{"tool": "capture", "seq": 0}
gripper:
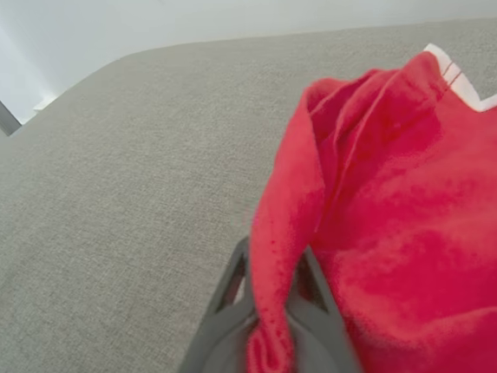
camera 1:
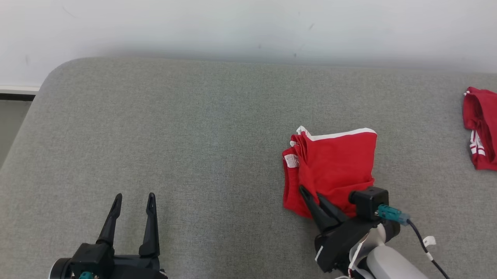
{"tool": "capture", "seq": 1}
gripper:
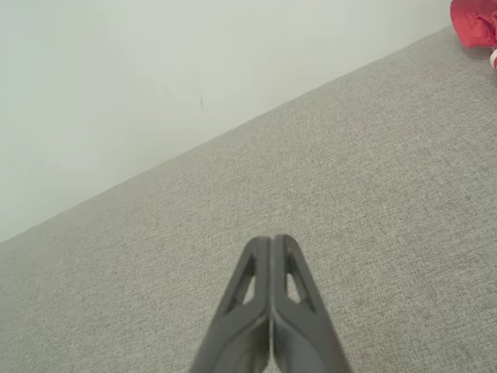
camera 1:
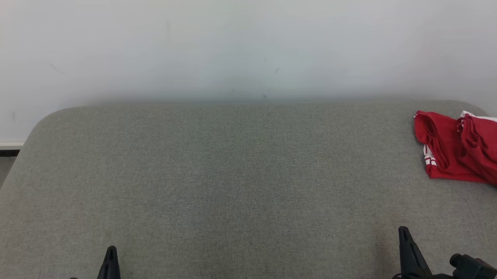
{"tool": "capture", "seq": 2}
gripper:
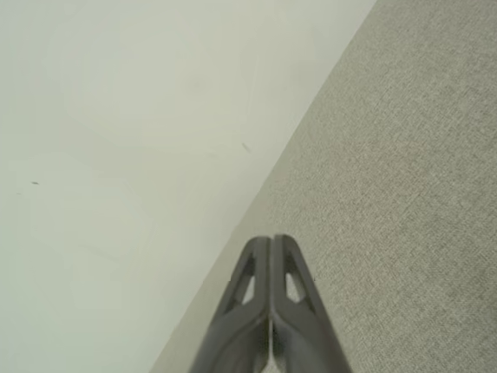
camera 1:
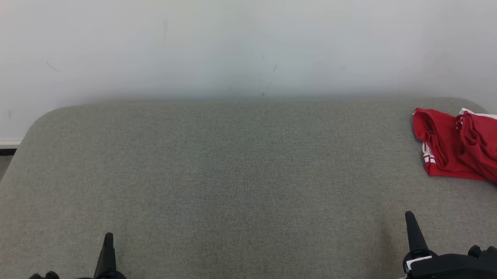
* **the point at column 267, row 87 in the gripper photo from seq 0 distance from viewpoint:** 0.36 m
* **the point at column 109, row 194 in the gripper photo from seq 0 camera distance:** 0.32 m
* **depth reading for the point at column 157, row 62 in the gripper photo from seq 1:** 0.62 m
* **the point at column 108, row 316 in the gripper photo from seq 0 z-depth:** 0.23 m
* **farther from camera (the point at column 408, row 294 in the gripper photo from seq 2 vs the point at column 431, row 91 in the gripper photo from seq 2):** the point at column 431, row 91 in the gripper photo from seq 2
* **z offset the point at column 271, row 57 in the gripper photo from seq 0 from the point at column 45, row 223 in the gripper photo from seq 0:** 0.07 m
